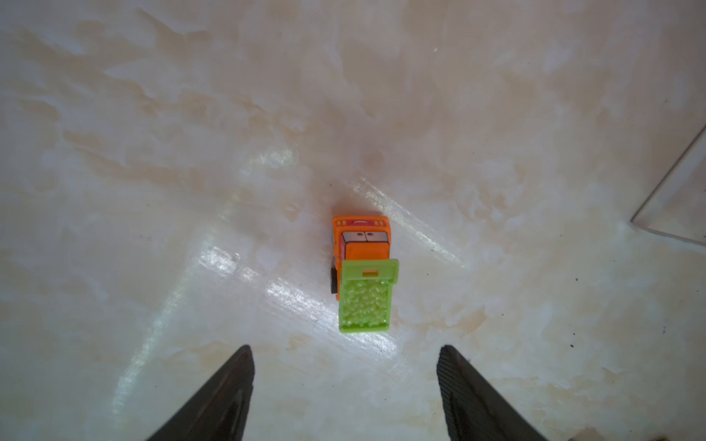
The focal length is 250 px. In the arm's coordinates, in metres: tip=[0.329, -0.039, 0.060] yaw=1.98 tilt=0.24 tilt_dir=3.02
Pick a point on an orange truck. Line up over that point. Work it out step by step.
Orange truck: at (363, 275)
Spot straight below the gripper: (339, 316)
Gap right in the image ~ 0.011 m
Gap up in the image ~ 0.020 m
Image right, in the arm's axes = (cos(yaw), sin(yaw)) = (cos(1.98), sin(1.98)) = (-0.398, 0.917)
Image up, in the arm's axes = (-sin(yaw), cos(yaw)) = (-0.917, -0.398)
Move = gap right * image right + gap up * image up = 0.011 * (-0.398, 0.917) + 0.020 * (-0.917, -0.398) = (-0.023, 0.002) m
New position = tip + move = (0.329, -0.039) + (-0.023, 0.002) = (0.306, -0.037) m
Length of the move = sqrt((-0.023)**2 + 0.002**2) = 0.023 m
Lined up before moving (within 0.02 m)? 0.023 >= 0.02, so no
